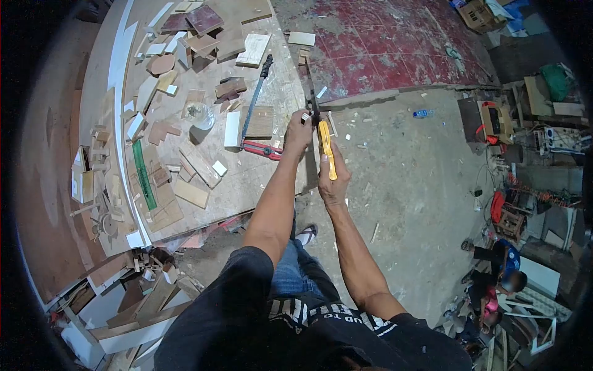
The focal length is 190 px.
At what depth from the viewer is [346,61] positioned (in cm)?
106.7

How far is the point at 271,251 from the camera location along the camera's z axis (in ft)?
0.950

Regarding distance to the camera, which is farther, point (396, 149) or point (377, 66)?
point (396, 149)

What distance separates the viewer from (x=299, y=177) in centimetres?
57.3

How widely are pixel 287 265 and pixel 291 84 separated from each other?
2.078 feet

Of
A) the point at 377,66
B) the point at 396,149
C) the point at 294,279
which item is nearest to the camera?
the point at 294,279

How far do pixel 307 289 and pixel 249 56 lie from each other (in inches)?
30.75

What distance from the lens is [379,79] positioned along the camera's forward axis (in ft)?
3.626

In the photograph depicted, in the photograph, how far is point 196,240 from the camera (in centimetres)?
64.1

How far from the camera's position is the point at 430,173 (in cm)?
142.6

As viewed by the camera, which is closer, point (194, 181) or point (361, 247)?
point (361, 247)

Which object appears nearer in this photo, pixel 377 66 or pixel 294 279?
pixel 294 279

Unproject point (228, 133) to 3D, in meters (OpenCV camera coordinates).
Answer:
(-0.226, -0.168, 0.501)

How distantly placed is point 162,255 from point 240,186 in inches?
47.66

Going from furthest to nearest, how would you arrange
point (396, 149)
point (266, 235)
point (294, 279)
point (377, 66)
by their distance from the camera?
point (396, 149) → point (377, 66) → point (294, 279) → point (266, 235)

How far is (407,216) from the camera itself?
1.437 metres

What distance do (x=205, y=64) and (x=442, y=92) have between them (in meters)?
1.811

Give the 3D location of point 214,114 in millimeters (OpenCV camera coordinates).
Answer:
(-284, -236, 499)

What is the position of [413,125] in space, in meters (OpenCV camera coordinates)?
(0.870, -0.540, 1.314)

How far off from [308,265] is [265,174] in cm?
51.5

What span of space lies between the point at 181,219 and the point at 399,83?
156.0 cm

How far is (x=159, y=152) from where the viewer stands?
1.618ft

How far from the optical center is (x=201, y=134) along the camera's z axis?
1.658ft
